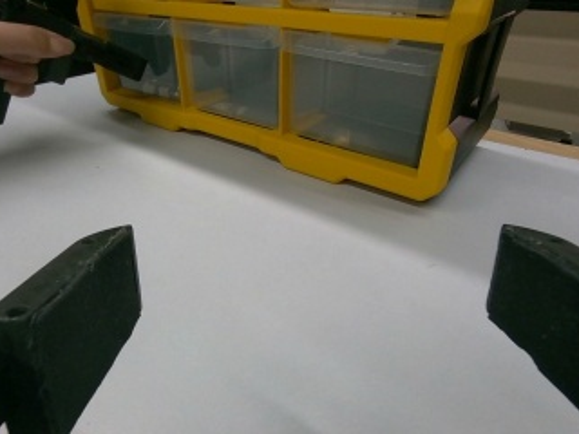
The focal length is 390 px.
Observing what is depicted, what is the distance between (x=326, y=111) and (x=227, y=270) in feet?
0.49

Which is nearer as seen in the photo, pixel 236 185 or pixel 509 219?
pixel 509 219

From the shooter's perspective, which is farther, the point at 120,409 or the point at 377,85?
the point at 377,85

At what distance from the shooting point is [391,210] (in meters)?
0.28

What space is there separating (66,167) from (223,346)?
244mm

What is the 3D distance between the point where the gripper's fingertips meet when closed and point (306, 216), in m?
0.16

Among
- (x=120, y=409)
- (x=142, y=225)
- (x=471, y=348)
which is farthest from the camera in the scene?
(x=142, y=225)

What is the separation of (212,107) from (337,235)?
19.6 cm

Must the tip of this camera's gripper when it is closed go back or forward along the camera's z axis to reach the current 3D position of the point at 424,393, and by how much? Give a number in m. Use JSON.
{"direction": "forward", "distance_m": 0.048}

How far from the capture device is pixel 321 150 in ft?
0.99

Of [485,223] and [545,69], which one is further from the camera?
[545,69]

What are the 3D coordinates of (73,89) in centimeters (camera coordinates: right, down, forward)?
(-29.9, -17.6, 53.2)

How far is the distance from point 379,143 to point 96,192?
8.46 inches

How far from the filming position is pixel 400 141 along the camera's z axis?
0.28 m

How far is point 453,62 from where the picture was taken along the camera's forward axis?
0.22 meters

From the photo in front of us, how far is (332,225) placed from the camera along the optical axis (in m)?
0.26

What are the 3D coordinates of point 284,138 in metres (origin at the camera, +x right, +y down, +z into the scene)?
(-0.004, -0.064, 0.321)

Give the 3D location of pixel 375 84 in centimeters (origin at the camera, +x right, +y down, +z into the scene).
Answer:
(5.8, -9.0, 26.8)

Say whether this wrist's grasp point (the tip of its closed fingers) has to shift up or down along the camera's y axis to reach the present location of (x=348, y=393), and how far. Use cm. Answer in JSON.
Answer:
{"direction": "down", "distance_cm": 6.5}

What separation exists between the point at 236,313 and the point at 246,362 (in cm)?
3.0

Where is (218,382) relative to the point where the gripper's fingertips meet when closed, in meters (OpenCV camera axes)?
(-0.036, 0.063, 0.051)

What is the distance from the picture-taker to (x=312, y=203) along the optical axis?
284 millimetres

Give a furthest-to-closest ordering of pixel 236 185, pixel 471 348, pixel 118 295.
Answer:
pixel 236 185 → pixel 471 348 → pixel 118 295

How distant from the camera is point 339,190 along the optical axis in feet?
0.98

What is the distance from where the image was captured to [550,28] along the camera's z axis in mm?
1073

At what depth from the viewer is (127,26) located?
1.245ft

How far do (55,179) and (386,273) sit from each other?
0.878 feet
